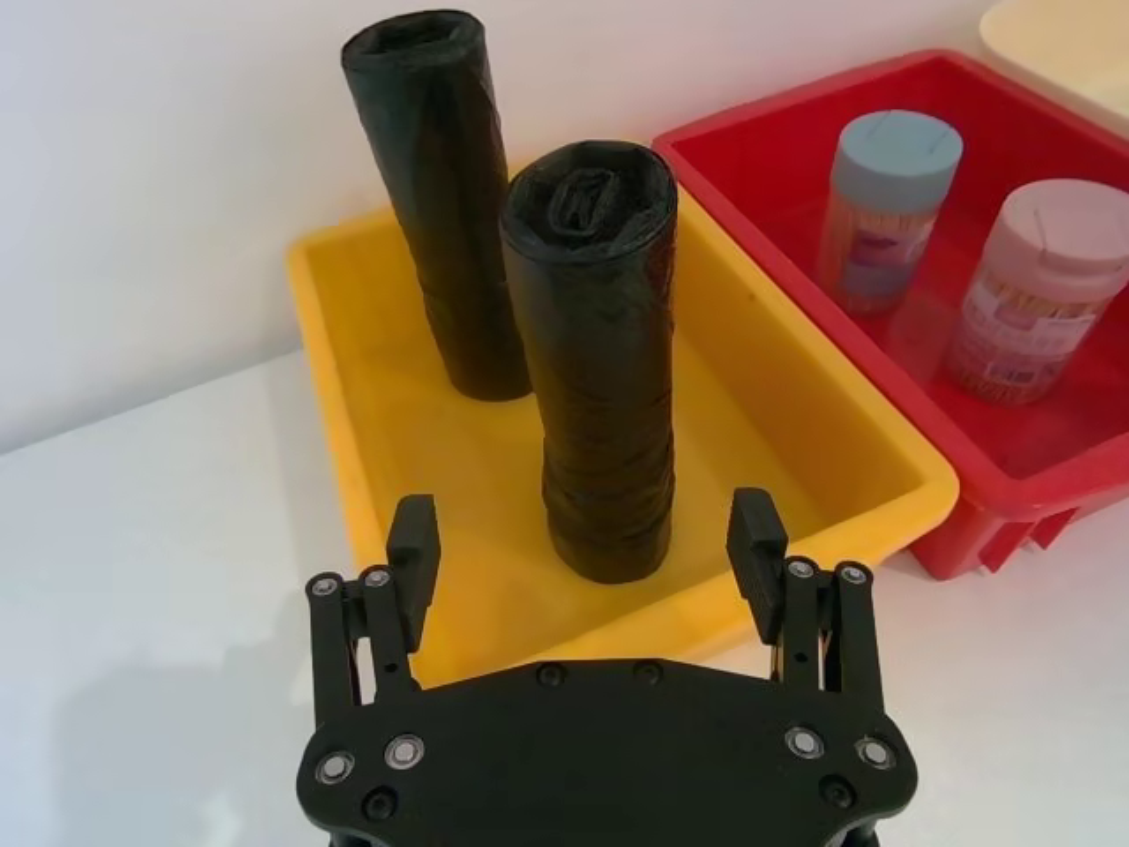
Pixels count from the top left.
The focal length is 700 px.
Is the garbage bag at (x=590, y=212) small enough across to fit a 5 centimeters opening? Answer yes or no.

Yes

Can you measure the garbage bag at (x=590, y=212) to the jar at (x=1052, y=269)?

Approx. 19.2 centimeters

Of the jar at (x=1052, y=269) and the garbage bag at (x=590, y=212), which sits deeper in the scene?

The jar

